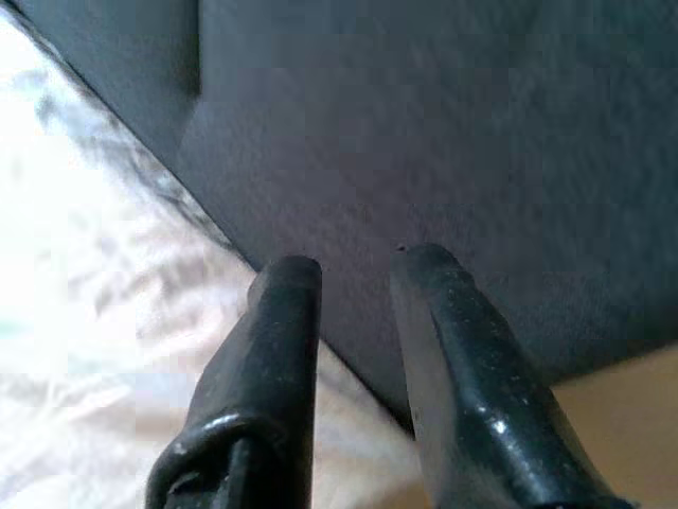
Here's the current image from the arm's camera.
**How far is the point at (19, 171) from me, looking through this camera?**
Roughly 31cm.

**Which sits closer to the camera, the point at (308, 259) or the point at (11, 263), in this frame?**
The point at (308, 259) is nearer.

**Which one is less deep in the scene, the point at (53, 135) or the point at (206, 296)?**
The point at (206, 296), it seems.

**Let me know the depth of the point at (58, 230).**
That's 28cm.

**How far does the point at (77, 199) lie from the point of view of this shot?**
It's roughly 30cm from the lens.

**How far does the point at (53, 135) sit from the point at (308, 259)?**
Best guess: 33cm.

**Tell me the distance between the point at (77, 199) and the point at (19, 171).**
~5cm

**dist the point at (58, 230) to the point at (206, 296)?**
Close to 11cm.

